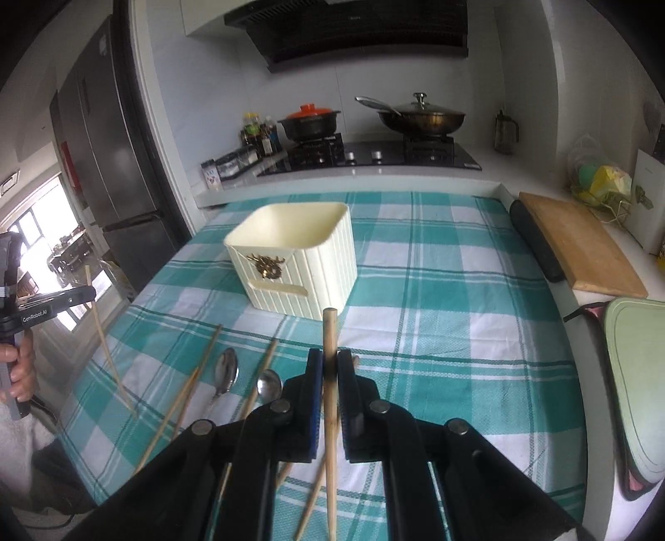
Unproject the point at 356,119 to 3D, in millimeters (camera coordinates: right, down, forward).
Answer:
(132, -792, 1008)

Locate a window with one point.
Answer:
(45, 232)

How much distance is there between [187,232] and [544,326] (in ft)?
3.63

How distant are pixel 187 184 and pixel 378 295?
32.77 inches

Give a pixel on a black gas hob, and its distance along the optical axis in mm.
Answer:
(374, 156), 724 mm

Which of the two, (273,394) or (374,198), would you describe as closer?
(273,394)

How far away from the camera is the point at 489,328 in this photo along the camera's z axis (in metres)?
0.30

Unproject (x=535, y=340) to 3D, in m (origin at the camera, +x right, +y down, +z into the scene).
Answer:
(0.288, 0.072, 0.263)

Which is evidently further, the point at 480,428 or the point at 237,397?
the point at 237,397

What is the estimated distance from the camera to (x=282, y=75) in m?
0.92

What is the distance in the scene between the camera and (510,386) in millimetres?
231

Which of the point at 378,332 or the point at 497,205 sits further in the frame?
the point at 497,205

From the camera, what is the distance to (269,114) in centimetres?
107.4

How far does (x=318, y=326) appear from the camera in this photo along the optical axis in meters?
0.36

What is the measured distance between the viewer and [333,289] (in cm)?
33.6

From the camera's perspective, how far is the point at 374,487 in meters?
0.19

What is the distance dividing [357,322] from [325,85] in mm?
1148

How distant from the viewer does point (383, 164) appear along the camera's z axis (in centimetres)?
70.4

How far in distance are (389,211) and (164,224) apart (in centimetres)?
90.6
